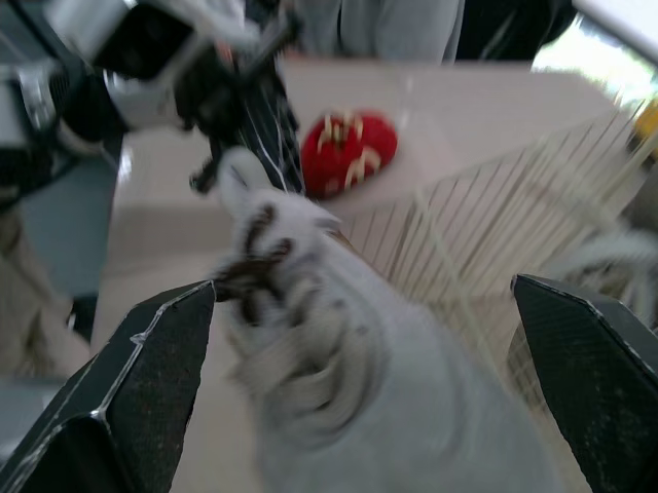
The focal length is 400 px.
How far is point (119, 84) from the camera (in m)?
0.281
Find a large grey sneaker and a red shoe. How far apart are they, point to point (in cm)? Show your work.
Large grey sneaker: pixel (373, 403), depth ~ 10.3 cm
Red shoe: pixel (348, 148), depth ~ 40.9 cm
Offset in the image plane ~ 14.3 cm
Depth offset = 40.9 - 10.3 = 30.6 cm
Straight-line distance = sqrt(offset in the image plane**2 + depth offset**2) = sqrt(14.3**2 + 30.6**2) = 33.8 cm
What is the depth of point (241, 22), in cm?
21.7
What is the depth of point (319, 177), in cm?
40.9
